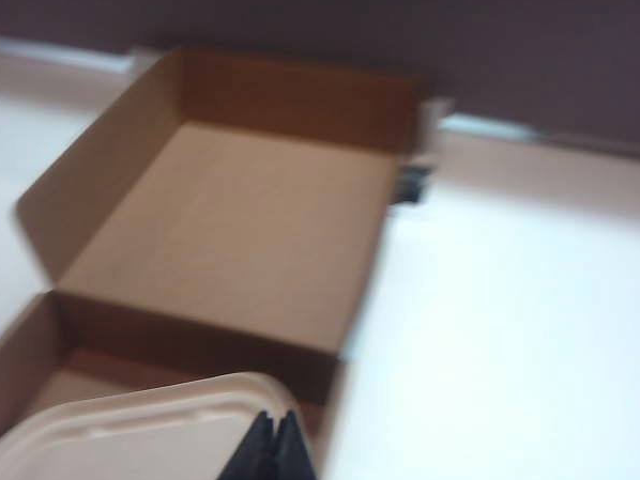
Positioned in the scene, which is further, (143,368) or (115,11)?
(115,11)

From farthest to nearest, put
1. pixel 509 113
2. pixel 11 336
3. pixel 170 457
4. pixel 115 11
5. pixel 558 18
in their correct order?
1. pixel 115 11
2. pixel 509 113
3. pixel 558 18
4. pixel 11 336
5. pixel 170 457

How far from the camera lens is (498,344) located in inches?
13.77

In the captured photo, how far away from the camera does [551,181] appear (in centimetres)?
47.7

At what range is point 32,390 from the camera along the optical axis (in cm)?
31.2

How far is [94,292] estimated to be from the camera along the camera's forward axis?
12.03 inches

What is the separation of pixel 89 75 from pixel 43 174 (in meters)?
0.398

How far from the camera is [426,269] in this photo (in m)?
0.399

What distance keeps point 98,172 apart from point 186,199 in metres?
0.060

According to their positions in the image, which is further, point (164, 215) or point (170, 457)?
point (164, 215)

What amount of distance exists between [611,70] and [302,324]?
1.222ft

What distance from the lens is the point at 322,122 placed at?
1.309 feet

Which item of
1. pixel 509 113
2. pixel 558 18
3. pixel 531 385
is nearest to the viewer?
pixel 531 385

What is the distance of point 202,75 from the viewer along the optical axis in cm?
40.0

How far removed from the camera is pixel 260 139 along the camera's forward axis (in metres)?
0.406

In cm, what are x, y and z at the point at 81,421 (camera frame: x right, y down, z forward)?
(-14.1, 10.8, 29.1)

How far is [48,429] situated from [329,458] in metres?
0.170

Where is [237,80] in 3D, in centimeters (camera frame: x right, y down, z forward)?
(-6.7, -12.9, 39.7)

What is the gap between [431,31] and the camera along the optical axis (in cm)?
46.6

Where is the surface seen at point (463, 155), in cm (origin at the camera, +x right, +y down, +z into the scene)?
(15.0, -8.8, 50.8)

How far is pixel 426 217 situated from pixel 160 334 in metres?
0.252

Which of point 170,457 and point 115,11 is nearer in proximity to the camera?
point 170,457

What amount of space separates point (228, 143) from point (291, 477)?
0.353 m
